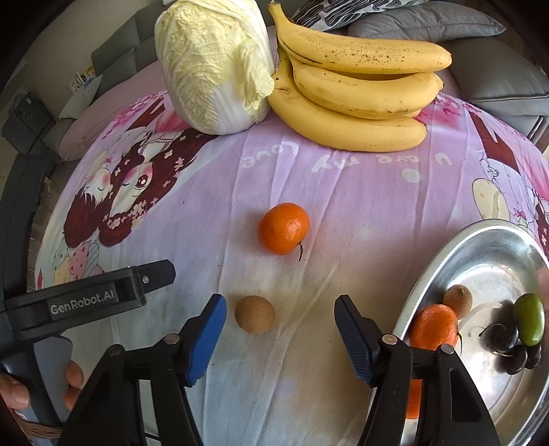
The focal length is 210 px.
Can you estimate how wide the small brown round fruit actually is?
1.0 inches.
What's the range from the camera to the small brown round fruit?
4.8 inches.
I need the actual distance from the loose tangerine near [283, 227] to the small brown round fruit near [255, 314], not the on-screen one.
2.2 inches.
